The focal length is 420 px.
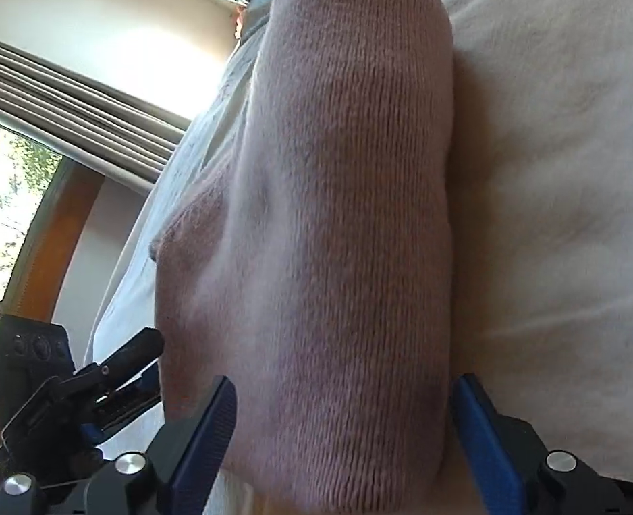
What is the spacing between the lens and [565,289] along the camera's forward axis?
0.354ft

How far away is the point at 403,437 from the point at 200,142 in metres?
0.710

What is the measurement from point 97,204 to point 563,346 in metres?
1.615

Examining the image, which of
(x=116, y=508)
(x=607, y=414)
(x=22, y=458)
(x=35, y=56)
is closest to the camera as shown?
(x=116, y=508)

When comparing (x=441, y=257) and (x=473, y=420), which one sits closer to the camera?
(x=473, y=420)

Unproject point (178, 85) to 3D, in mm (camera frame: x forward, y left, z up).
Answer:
(1736, 650, 801)

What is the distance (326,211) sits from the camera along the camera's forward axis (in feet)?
0.431

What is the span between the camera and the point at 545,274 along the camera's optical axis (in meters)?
0.116

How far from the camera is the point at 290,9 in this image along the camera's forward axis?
16.3 centimetres

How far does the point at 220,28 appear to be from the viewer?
1.982 metres

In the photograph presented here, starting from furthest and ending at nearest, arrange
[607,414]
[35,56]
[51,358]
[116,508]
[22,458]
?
[35,56] > [51,358] > [22,458] > [607,414] > [116,508]

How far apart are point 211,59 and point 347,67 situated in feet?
6.769

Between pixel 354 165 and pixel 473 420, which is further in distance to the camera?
pixel 354 165

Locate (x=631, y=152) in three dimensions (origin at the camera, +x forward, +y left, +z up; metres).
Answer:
(0.099, -0.098, 0.034)

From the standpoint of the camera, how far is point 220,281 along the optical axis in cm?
20.9

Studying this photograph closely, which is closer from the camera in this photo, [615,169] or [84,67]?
[615,169]

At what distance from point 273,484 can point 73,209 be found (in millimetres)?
1550

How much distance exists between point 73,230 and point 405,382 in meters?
1.555

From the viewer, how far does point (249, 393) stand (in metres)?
0.159

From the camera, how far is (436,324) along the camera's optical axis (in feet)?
0.412

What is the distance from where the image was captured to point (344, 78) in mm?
140

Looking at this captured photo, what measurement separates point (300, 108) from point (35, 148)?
5.627 ft

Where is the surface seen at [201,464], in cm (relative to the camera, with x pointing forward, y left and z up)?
(8.7, 2.8, -4.9)
